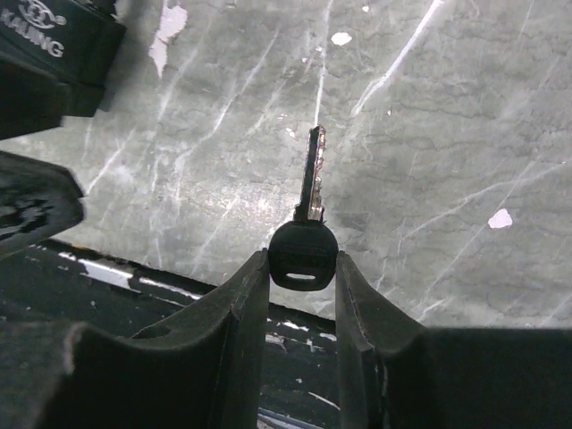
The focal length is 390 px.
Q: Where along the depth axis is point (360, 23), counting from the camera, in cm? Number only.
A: 16.2
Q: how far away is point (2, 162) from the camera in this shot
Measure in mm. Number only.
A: 75
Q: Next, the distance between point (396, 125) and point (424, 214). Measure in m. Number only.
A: 0.042
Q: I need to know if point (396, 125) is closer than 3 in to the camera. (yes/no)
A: No.
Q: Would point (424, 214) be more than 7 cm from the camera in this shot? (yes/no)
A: Yes.
